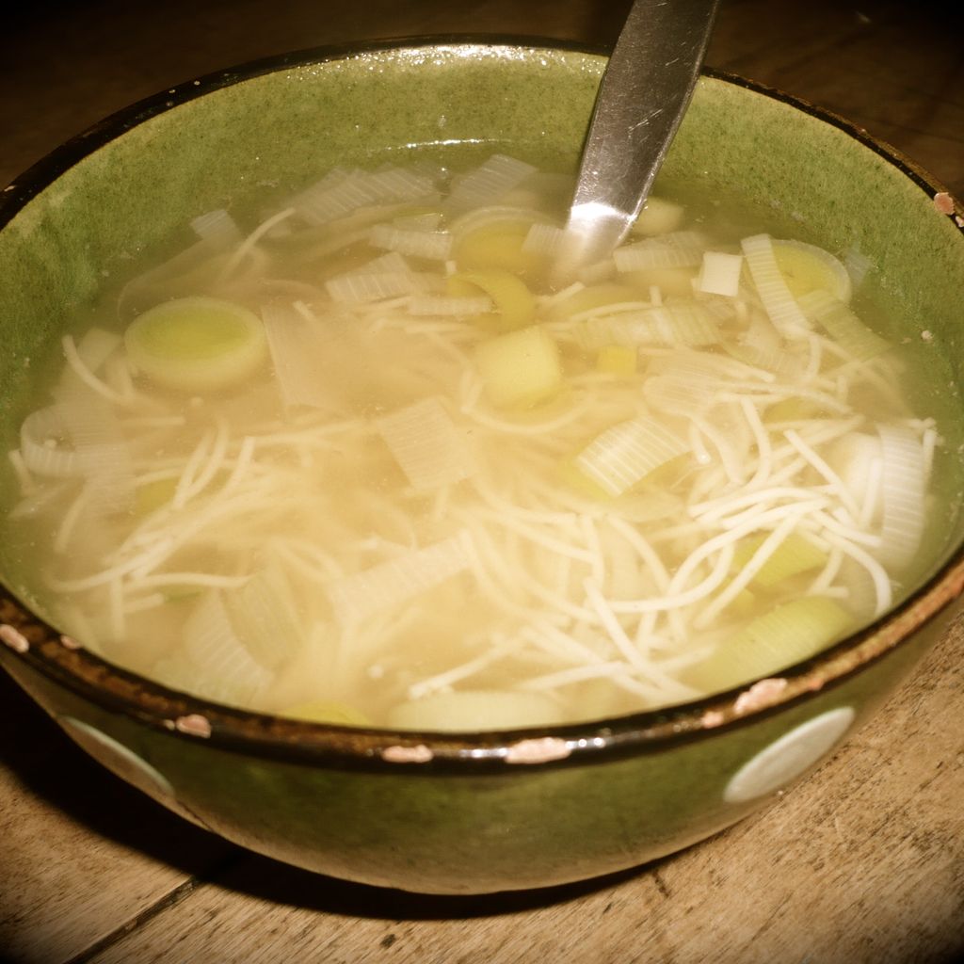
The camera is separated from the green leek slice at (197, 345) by 26.2 cm.
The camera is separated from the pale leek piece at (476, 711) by 20.7 cm.
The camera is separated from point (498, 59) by 28.9 cm.
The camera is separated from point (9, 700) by 23.3 cm.
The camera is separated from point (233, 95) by 27.5 cm.
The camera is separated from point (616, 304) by 27.5 cm.
